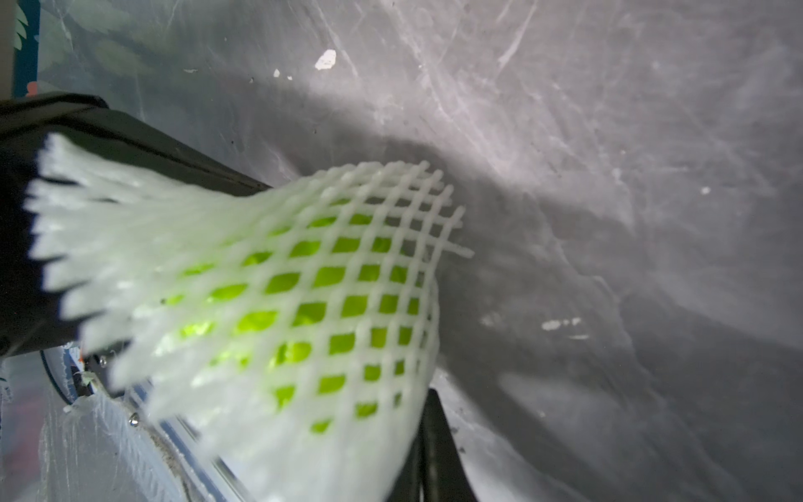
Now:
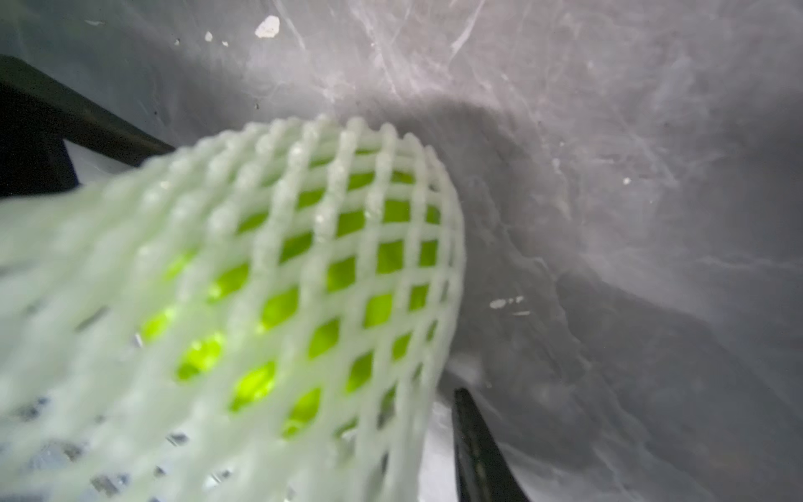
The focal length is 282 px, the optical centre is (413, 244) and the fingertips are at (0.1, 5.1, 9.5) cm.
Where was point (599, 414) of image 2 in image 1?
[677, 461]
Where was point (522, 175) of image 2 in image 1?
[577, 187]
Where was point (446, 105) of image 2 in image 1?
[493, 118]
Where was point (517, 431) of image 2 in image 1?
[576, 469]
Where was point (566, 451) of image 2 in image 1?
[634, 498]
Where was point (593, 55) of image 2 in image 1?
[659, 54]
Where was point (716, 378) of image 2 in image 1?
out of view
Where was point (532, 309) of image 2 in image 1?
[590, 333]
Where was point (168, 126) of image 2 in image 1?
[242, 153]
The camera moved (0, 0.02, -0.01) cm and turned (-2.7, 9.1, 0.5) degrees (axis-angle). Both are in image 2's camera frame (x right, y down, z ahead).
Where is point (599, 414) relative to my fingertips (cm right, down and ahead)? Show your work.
Match in image 1: (677, 461)
Lens distortion: small
Corrected for the turn = (677, 461) rotated by (2.7, -9.1, -0.5) degrees = (598, 415)
Parallax in x = 598 − 599 = -1 px, too small to triangulate
Depth by eye ≈ 9.5 cm
Right of the camera ≈ 6.2 cm
Down from the camera ≈ 5.3 cm
From the fingertips = (right, down, depth) − fingertips = (6.2, 5.3, 9.5) − (0.1, 5.1, 9.5) = (6.1, 0.2, 0.0) cm
Between the fingers? no
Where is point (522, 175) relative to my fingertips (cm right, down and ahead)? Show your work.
Match in image 1: (577, 187)
Lens distortion: small
Corrected for the turn = (577, 187) rotated by (2.7, -9.1, -0.5) degrees = (523, 177)
Parallax in y = 177 − 175 = 2 px, too small to triangulate
Depth by eye ≈ 9.7 cm
Right of the camera ≈ 3.7 cm
Down from the camera ≈ -2.2 cm
From the fingertips = (right, down, depth) − fingertips = (3.7, -2.2, 9.7) − (0.1, 5.1, 9.5) = (3.6, -7.3, 0.2) cm
Between the fingers? no
